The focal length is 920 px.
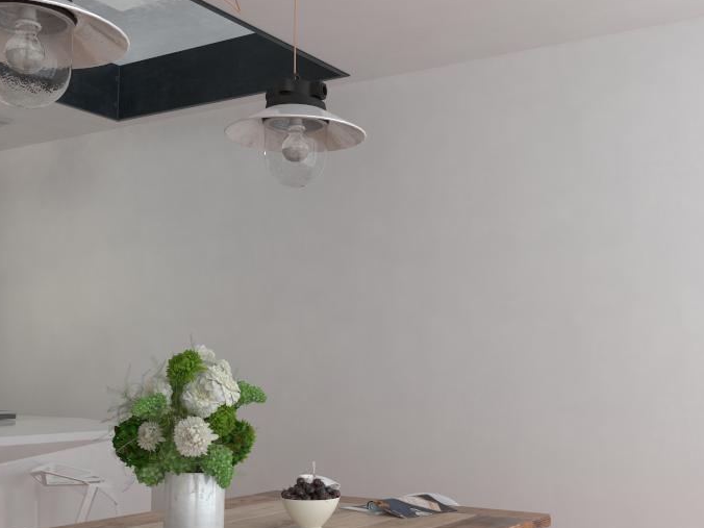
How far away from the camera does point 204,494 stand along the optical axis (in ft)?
6.52

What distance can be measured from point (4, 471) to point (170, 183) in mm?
1908

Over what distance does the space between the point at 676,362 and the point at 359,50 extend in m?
1.85

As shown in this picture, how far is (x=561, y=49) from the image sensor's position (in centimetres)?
387

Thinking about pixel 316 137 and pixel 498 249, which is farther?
pixel 498 249

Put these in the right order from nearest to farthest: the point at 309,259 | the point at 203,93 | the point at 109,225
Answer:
the point at 309,259
the point at 203,93
the point at 109,225

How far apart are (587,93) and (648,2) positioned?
1.51 ft

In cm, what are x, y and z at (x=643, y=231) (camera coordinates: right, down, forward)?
(114, -13, 359)

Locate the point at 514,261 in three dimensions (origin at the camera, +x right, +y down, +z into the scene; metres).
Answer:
(0.69, -0.01, 3.88)

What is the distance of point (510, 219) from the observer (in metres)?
3.91

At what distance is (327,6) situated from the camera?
3541mm

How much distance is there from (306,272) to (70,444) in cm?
133

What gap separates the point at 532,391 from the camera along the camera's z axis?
377cm

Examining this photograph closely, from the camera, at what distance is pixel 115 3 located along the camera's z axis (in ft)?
14.2

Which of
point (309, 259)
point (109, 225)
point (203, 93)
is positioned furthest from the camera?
point (109, 225)

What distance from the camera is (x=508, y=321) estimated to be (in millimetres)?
3866

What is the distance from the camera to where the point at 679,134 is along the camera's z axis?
3553 millimetres

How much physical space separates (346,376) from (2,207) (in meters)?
2.77

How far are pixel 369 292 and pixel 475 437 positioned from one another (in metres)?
0.84

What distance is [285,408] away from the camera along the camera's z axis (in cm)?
447

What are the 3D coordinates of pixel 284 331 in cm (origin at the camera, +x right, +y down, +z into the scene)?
(-33, 33, 452)

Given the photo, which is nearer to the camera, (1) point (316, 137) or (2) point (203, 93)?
(1) point (316, 137)

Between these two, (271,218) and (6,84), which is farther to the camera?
(271,218)
